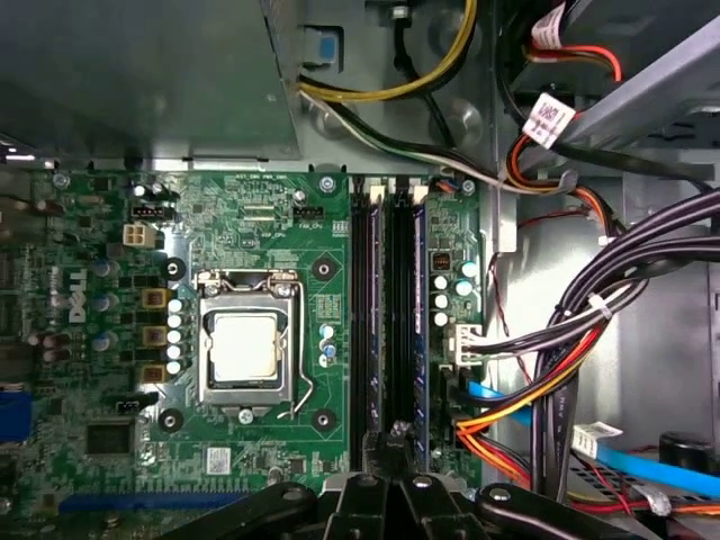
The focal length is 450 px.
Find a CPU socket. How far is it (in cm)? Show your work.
Position in the image: (251, 329)
Endpoints: (248, 271), (251, 406)
Apparent span = sqrt((251 - 248)**2 + (406 - 271)**2) = 135 px
Actual span ~ 6.5 cm
Depth = focal length * actual span / apparent span = 450 * 6.5 / 135 = 21.7 cm
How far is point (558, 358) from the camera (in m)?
0.179
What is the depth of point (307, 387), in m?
0.221
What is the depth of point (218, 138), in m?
0.203
